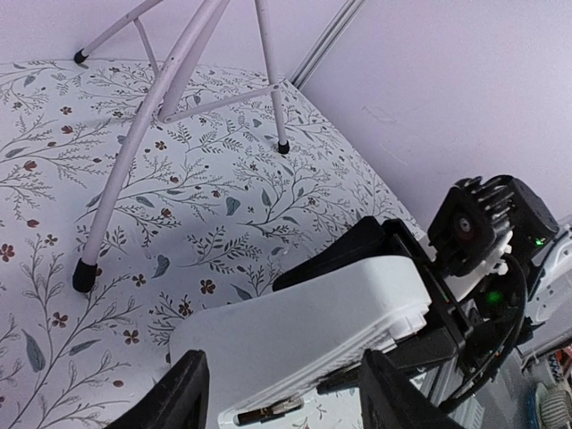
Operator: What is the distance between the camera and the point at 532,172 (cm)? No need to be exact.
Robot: About 52cm
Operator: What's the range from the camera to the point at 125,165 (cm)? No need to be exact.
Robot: About 21cm
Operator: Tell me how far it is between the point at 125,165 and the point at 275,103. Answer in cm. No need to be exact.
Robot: About 26cm
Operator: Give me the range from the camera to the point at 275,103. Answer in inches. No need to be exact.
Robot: About 16in
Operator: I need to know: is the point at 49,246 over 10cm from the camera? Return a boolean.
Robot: True
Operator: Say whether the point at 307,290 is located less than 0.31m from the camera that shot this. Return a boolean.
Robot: True
